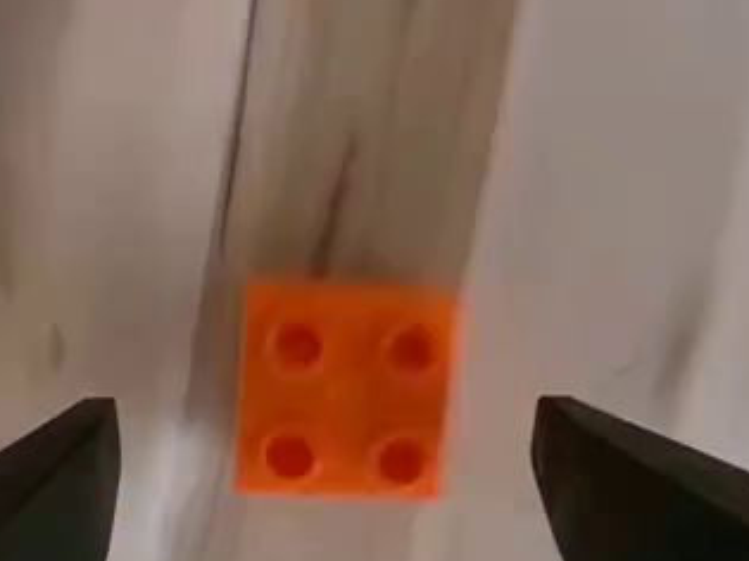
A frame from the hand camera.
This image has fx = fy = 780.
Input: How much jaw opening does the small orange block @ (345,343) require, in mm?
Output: 30mm
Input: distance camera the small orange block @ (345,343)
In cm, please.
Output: 11.3cm
